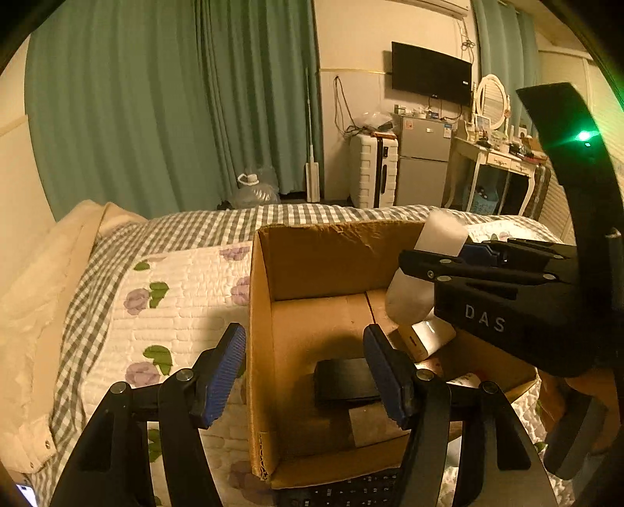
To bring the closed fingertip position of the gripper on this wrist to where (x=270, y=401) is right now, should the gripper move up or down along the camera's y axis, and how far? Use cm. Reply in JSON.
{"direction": "down", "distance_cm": 7.1}

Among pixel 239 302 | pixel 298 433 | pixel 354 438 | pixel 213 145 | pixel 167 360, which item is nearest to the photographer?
pixel 354 438

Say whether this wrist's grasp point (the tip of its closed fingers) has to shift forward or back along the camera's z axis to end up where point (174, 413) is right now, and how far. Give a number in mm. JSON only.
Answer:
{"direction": "back", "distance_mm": 76}

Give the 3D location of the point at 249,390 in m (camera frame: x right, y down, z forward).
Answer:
(-0.027, 0.063, 0.109)

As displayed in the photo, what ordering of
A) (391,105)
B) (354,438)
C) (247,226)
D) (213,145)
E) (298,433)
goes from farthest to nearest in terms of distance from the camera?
1. (213,145)
2. (391,105)
3. (247,226)
4. (298,433)
5. (354,438)

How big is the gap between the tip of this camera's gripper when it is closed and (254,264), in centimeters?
6.3

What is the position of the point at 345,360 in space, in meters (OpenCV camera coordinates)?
(0.037, 0.080, 0.195)

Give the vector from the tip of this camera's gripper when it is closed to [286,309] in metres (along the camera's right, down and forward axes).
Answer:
(-0.019, 0.013, 0.139)

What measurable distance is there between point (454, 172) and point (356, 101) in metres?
1.026

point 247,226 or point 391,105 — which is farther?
point 391,105

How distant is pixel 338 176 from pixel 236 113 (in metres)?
1.050

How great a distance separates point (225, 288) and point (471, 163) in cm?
209.5

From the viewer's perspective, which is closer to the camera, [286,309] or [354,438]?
[354,438]

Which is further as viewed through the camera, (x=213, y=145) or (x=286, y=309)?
(x=213, y=145)

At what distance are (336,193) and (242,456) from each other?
83.43 inches

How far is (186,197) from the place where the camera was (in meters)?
1.435

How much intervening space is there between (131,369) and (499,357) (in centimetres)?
39.0

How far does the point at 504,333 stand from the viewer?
0.202 feet

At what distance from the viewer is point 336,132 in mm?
1723

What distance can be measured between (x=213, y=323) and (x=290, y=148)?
6.430 feet

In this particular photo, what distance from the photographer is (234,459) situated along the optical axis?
0.146 metres

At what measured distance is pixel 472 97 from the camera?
1.239 metres

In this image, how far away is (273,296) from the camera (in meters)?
0.268

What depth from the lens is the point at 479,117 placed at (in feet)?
4.279

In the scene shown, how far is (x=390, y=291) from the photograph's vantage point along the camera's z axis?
7.63 inches

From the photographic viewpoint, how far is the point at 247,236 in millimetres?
367

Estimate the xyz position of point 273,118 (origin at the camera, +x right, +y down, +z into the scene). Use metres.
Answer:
(-0.248, -1.224, 1.699)
